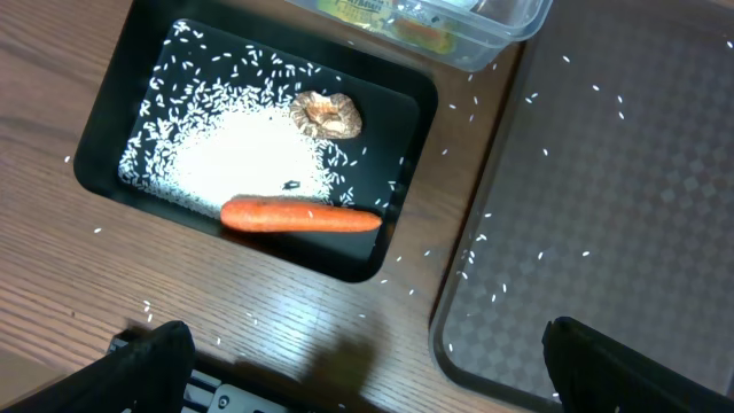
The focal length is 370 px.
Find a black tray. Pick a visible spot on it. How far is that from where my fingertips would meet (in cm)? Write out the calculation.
Where the fingertips would meet: pixel (366, 339), depth ≈ 9.5 cm
Black tray: pixel (391, 91), depth ≈ 34.9 cm
Ahead = object depth - fingertip depth = 34.9 - 9.5 = 25.4 cm
Right of the fingertips ≈ 2.1 cm
Down from the fingertips ≈ -14.2 cm
Total distance = sqrt(ahead^2 + right^2 + down^2) = sqrt(25.4^2 + 2.1^2 + (-14.2)^2) = 29.2 cm
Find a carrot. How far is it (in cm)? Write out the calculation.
Pixel: (254, 216)
Opposite edges: (220, 215), (379, 217)
Apparent span = sqrt((379 - 220)^2 + (217 - 215)^2) = 159 px
Physical span ≈ 13.7 cm
Distance = focal length * physical span / apparent span = 370 * 13.7 / 159 = 31.9 cm
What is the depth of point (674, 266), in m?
0.344
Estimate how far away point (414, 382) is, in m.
0.341
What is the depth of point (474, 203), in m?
0.345
